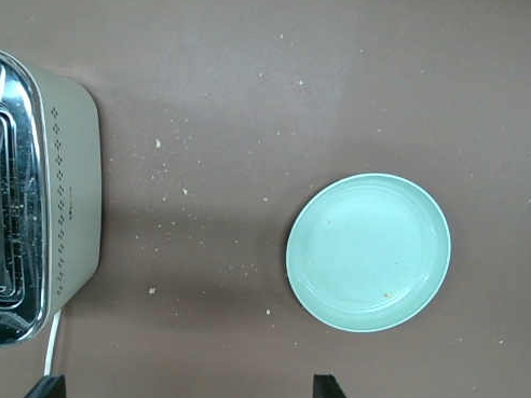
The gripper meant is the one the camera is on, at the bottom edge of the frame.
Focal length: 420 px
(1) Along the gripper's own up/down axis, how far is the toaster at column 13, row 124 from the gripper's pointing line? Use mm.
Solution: up: 126
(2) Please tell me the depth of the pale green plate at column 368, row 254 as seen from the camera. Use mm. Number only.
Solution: 519
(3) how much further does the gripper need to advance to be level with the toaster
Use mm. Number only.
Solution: 165
